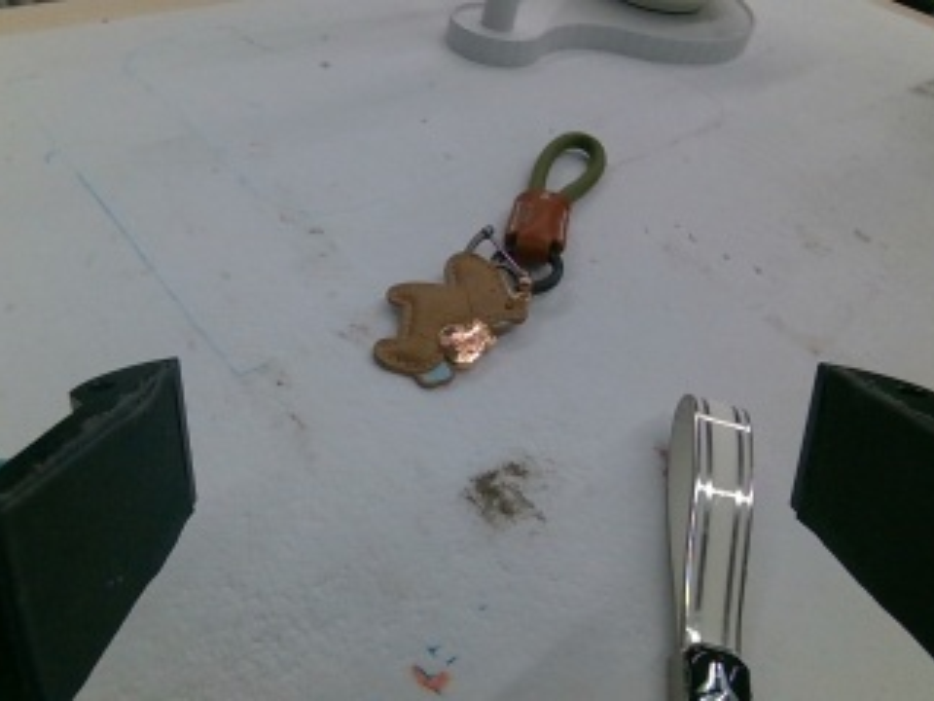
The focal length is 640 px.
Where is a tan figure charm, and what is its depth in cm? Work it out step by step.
Pixel: (456, 313)
Opposite edges: (426, 283), (481, 355)
Size in the image = sqrt((481 - 426)^2 + (355 - 283)^2) = 91 px
Real size: about 3.2 cm
Distance = focal length * real size / size in the image = 640 * 3.2 / 91 = 22.5 cm
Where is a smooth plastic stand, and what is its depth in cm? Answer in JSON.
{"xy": [503, 33], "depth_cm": 36.7}
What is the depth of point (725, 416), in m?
0.183
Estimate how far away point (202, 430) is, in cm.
18.0
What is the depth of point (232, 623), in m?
0.148
